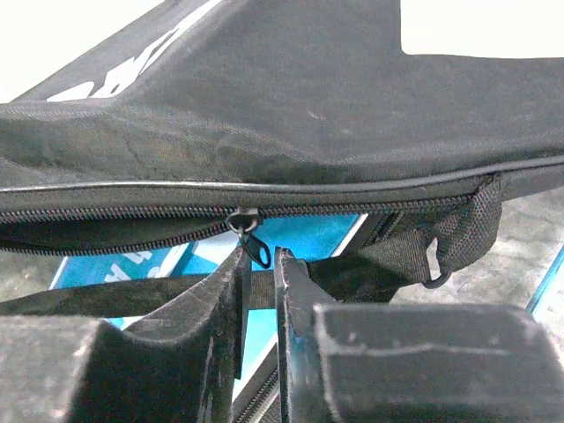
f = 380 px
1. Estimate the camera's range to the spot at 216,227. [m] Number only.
0.139
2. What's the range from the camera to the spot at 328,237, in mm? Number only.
207
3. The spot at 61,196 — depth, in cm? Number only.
12.3
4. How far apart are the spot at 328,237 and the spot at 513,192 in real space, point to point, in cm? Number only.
10.0
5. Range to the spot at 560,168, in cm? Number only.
11.7
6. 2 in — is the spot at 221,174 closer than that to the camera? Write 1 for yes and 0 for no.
0
